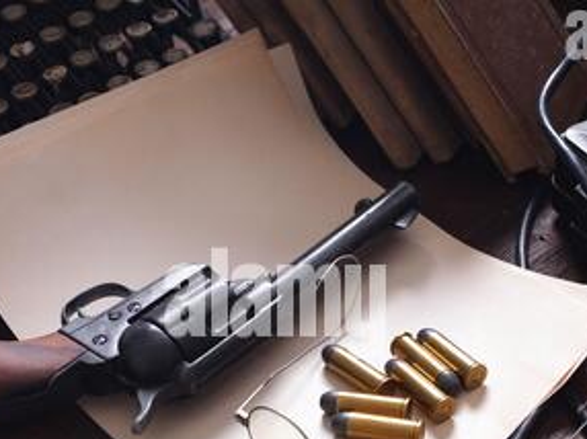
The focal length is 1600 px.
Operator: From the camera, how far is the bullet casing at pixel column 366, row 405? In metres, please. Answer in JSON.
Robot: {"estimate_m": 0.700}
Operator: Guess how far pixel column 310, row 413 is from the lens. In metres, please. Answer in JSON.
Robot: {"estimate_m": 0.714}
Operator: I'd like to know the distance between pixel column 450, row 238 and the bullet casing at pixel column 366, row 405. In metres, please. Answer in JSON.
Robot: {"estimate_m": 0.127}
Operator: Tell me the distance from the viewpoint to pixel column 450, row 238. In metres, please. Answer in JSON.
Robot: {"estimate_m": 0.790}
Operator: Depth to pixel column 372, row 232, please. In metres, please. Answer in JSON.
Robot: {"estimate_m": 0.768}
